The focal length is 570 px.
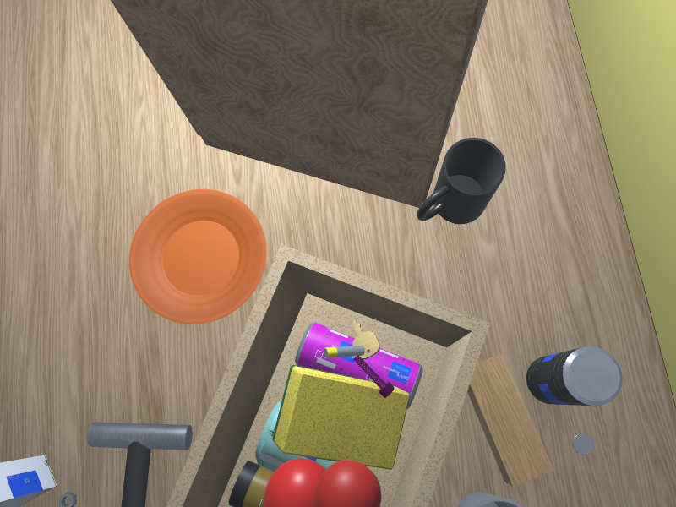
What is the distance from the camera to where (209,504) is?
0.58 m

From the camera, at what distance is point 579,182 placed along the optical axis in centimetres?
70.2

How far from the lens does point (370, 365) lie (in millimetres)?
606

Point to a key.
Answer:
(366, 340)

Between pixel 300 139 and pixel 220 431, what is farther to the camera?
pixel 300 139

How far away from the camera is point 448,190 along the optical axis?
2.021 ft

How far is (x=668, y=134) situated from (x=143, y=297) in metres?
0.66

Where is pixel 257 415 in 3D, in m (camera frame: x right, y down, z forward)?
(-0.092, 0.185, 0.651)

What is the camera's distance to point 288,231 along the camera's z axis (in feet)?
2.32

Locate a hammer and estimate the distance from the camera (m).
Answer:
(139,450), 0.627 m

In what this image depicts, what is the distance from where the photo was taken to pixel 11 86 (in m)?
0.78

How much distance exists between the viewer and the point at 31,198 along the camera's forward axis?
2.412 feet

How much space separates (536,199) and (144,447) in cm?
54.1

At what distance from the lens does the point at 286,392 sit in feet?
1.77

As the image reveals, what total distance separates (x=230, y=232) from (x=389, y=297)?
27.5 centimetres

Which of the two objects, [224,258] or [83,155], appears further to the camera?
[83,155]

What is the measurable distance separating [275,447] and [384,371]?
13.6 cm

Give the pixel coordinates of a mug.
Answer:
(469, 174)

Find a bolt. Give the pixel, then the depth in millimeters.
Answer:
[379, 383], 531 millimeters

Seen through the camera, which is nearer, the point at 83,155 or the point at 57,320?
the point at 57,320

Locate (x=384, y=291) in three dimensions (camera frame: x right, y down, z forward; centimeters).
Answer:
(4.1, 3.4, 50.9)
